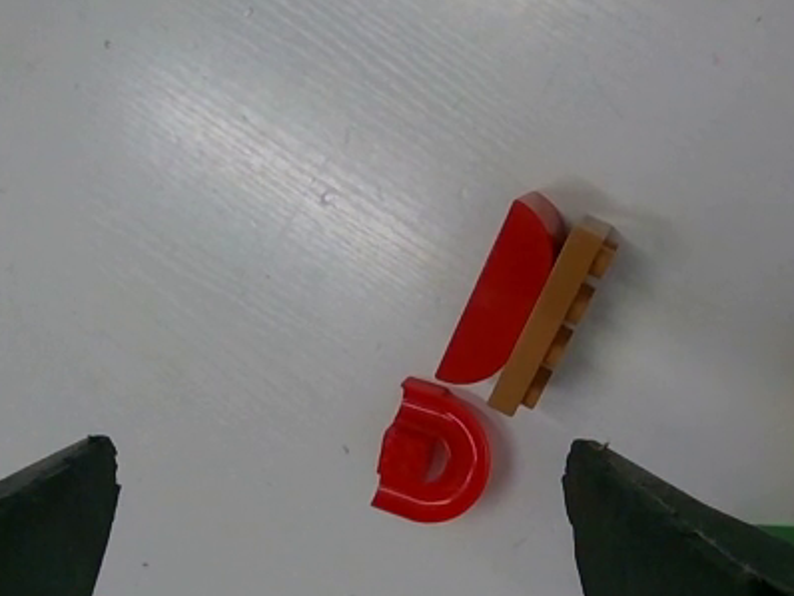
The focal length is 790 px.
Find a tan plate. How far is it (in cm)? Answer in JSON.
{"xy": [557, 315], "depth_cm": 23.7}
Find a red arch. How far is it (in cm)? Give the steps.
Location: (433, 453)
Opposite edges: (412, 519), (458, 397)
Span in the image = √((458 − 412)² + (519 − 397)²) = 130 px
Actual span ≈ 4.8 cm
Distance = focal length × actual span / span in the image = 790 × 4.8 / 130 = 29.2 cm
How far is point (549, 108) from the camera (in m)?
0.251
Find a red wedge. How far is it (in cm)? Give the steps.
Location: (505, 288)
Opposite edges: (464, 384), (548, 201)
Span in the image = √((548 − 464)² + (384 − 201)²) = 201 px
Actual span ≈ 6.3 cm
Distance = focal length × actual span / span in the image = 790 × 6.3 / 201 = 24.8 cm
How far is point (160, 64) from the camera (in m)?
0.297
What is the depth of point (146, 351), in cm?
33.8
